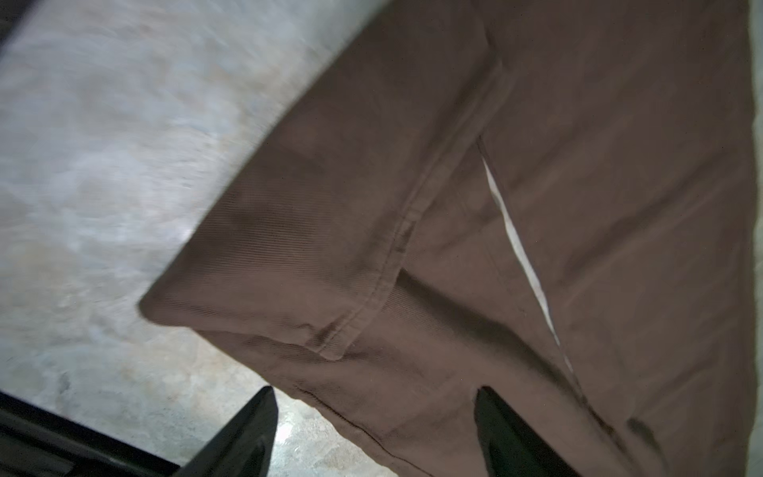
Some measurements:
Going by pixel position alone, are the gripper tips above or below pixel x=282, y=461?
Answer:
In the picture, the gripper tips are above pixel x=282, y=461.
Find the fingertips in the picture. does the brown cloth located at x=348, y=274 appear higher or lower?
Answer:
In the picture, the brown cloth located at x=348, y=274 appears higher than the fingertips.
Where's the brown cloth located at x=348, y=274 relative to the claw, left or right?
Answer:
I'd say left.
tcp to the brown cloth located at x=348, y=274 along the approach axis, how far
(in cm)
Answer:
9.2 centimeters from the fingertips.
